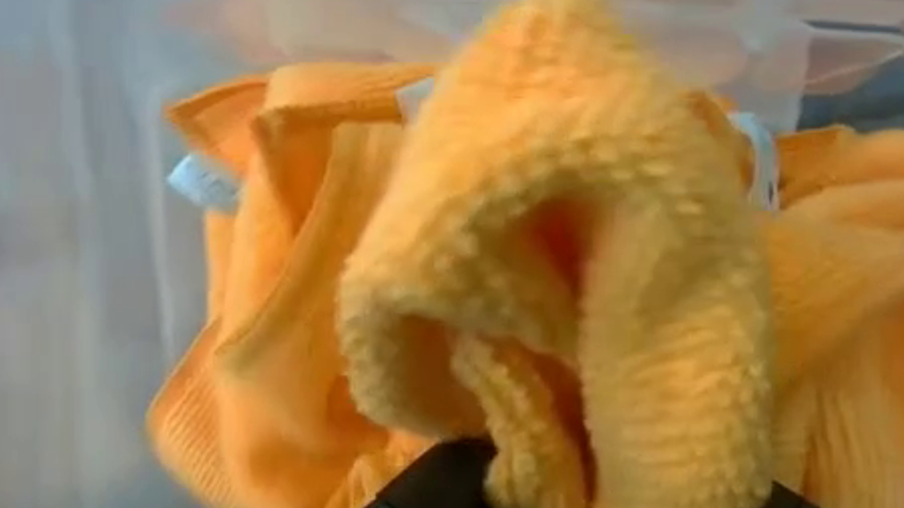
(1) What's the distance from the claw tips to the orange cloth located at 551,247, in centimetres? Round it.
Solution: That's about 5 centimetres.
